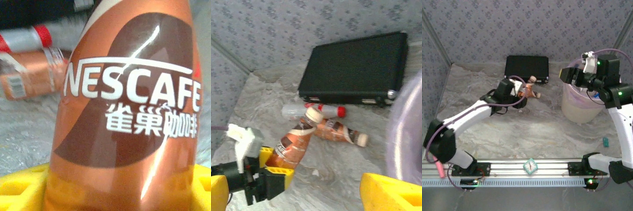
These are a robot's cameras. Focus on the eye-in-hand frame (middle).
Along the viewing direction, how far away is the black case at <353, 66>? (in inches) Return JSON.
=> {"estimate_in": 20.8}
